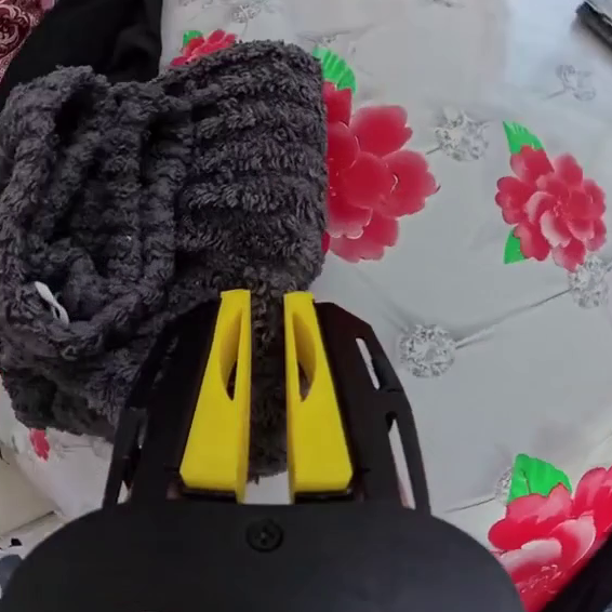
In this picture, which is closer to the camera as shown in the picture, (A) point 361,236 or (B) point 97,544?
(B) point 97,544

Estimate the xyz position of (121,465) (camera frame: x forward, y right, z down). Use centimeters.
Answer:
(5.8, -4.2, 3.8)

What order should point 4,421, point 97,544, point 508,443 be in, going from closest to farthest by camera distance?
point 97,544 → point 508,443 → point 4,421

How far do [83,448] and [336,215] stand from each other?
14.72 inches

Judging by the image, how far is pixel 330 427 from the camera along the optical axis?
0.071m

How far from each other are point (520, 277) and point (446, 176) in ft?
0.239

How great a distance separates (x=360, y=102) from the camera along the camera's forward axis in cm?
18.2

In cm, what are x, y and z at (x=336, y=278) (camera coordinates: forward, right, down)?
(19.0, 1.9, -1.7)

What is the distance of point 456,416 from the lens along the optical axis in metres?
0.170

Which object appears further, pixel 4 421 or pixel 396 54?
pixel 4 421

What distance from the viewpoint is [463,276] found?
16.8cm

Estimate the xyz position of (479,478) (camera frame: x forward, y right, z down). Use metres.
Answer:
(0.165, 0.115, 0.108)

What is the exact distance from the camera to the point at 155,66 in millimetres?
227

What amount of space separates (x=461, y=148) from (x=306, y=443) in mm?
187

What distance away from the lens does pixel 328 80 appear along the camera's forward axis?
0.187m

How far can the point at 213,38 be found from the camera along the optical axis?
221 millimetres

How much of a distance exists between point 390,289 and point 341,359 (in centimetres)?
10.3

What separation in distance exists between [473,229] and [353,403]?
0.141 m

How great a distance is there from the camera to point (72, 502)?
29.9cm

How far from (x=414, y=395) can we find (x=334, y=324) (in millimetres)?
106

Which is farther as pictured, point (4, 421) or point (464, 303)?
point (4, 421)

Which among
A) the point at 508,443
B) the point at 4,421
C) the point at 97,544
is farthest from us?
the point at 4,421

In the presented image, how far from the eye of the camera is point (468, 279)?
167 mm
